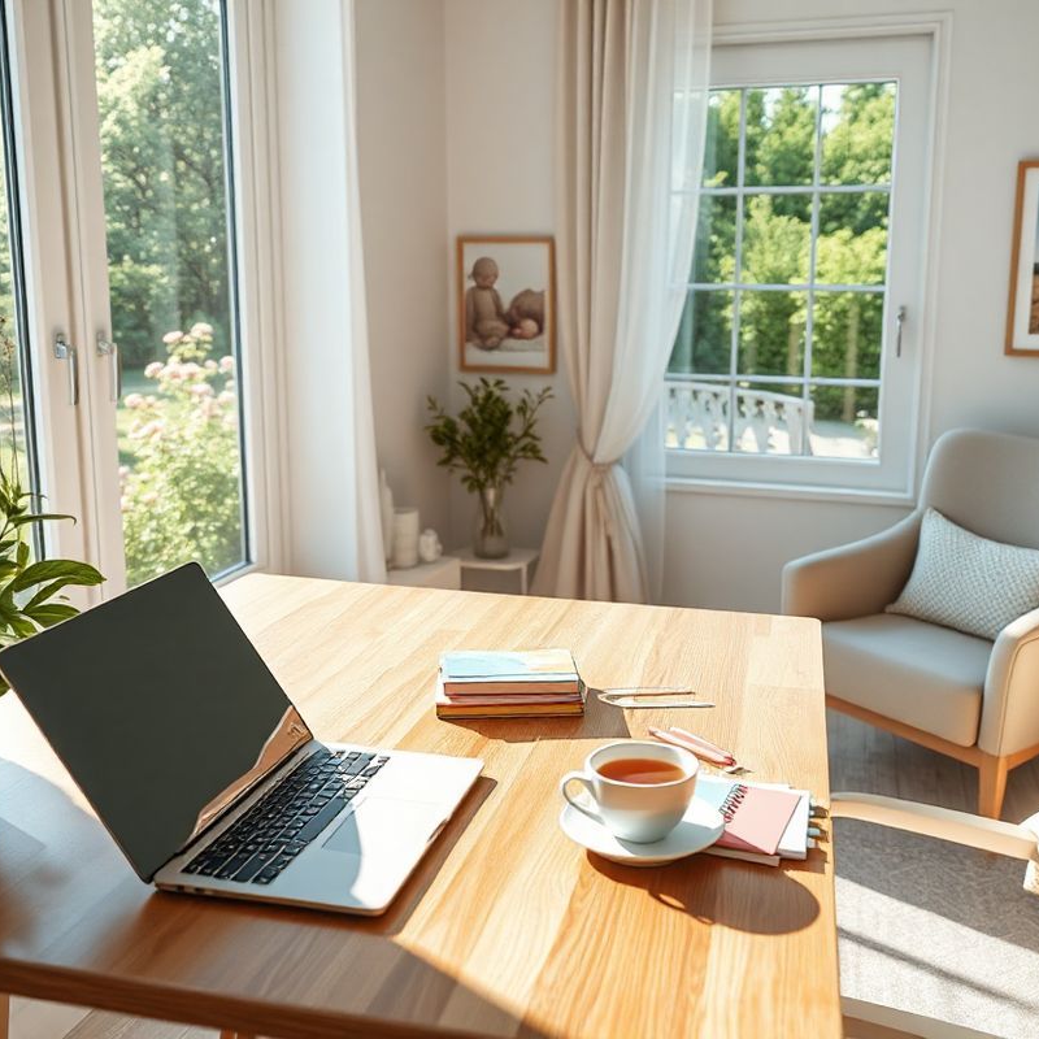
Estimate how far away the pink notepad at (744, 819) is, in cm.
113.0
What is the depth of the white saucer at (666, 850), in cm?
106.7
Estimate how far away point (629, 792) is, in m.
1.041
